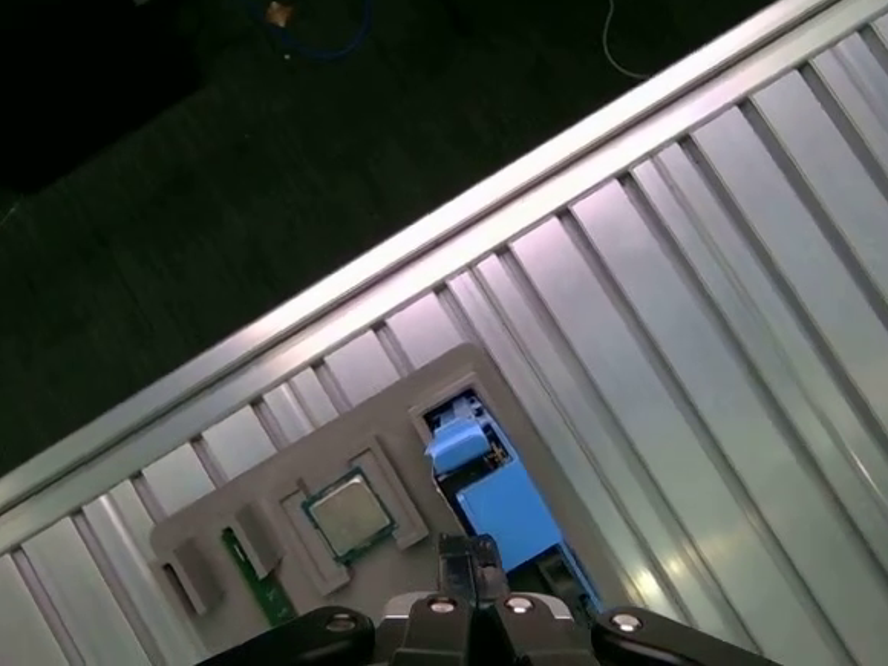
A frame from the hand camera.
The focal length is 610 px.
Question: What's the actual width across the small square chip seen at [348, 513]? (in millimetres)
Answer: 34 millimetres

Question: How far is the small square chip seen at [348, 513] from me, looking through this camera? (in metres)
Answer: 0.307 metres

